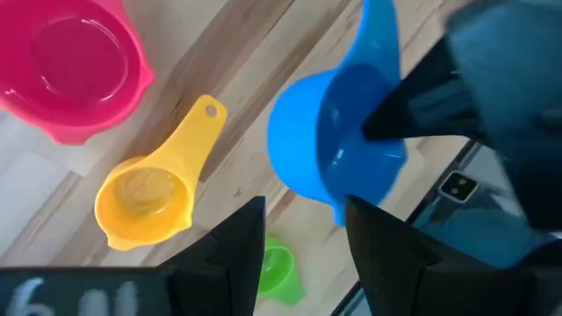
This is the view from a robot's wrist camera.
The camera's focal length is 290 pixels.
(1) After turning this image 90 degrees to the left, is the yellow cup at (145, 198) in the top or bottom half?
Solution: bottom
(2) Where would the red cup at (76, 75) land, bottom or top, once the image is given a quarter-turn counterclockwise?
Solution: bottom
(3) The yellow cup at (145, 198) should sit in the middle of the final image. Adding canvas is not allowed, only trimming: which side, left or right?
Solution: right
